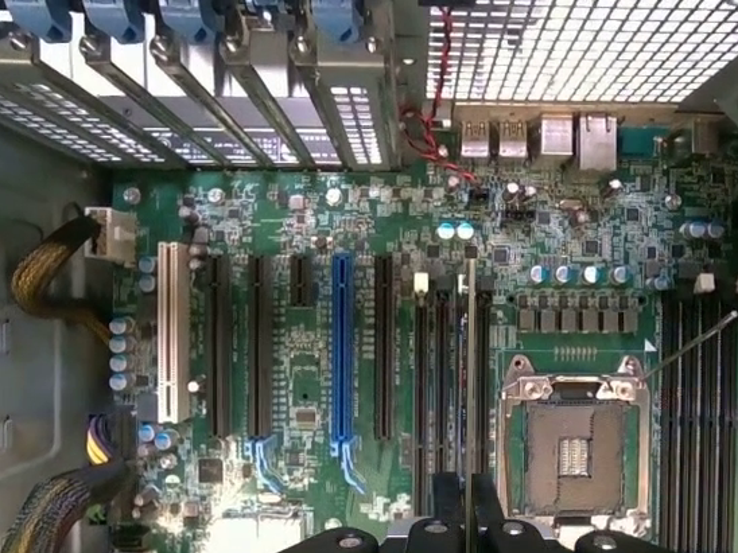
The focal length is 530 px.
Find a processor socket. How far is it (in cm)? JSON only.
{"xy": [578, 451], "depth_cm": 26.5}
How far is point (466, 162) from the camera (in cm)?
25.7
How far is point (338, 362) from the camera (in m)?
0.255
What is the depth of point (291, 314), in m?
0.265
